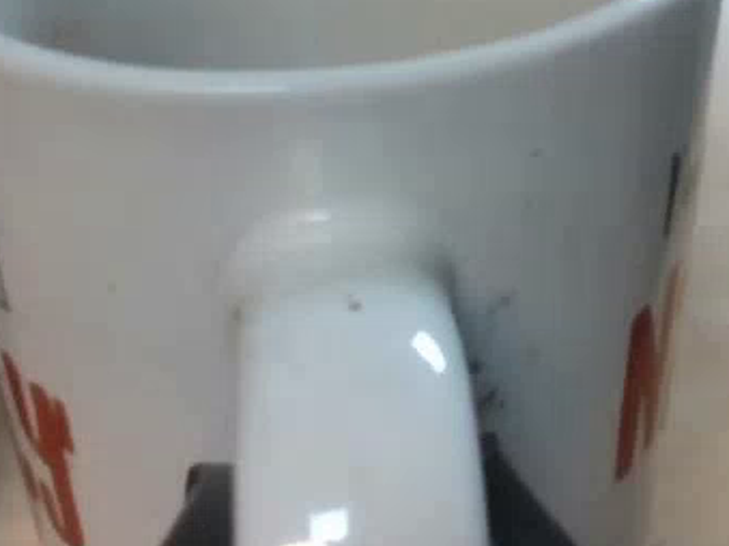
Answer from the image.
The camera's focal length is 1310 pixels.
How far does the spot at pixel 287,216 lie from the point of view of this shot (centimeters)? 11.3
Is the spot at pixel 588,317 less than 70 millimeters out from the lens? no
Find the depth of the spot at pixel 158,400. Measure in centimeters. 13.0
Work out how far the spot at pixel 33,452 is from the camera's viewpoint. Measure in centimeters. 14.8
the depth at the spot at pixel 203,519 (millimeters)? 91
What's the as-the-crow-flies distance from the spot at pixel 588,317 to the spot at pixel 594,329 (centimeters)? 0.3
